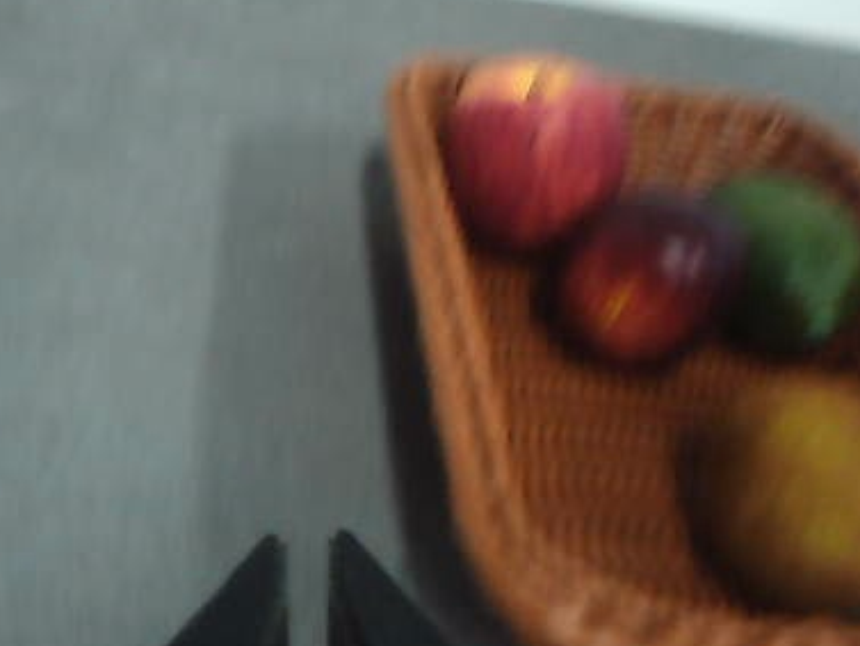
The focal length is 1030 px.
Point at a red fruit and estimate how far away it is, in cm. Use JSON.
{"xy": [648, 275], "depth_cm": 32.9}
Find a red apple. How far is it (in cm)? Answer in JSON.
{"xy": [537, 126], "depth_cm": 36.6}
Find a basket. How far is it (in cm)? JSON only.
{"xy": [557, 441], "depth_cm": 32.5}
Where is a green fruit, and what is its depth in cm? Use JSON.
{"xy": [806, 270], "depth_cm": 35.1}
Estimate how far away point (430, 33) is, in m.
0.622
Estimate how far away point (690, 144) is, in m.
0.442
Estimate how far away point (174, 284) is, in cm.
37.5
